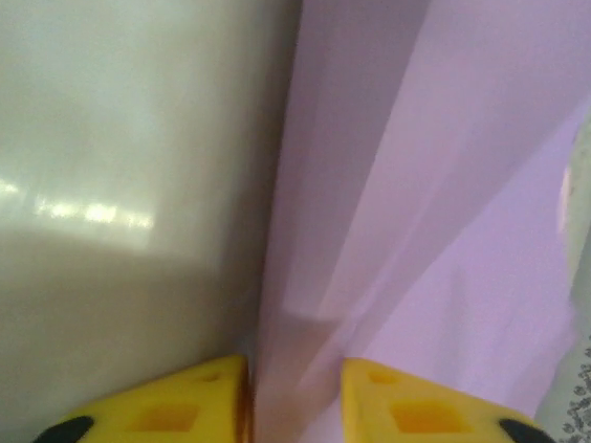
[request] Does the spot at 338,183 or the spot at 13,380 sit farther from the camera?
[reply] the spot at 338,183
[request] distance from the spot at 278,54 to the spot at 153,359? (Unit: centimeters) A rough figure will do.
[reply] 7 cm
[request] How far away from the viewer does the spot at 153,359 sit? (Unit: centimeters) A rough figure will do.
[reply] 8 cm
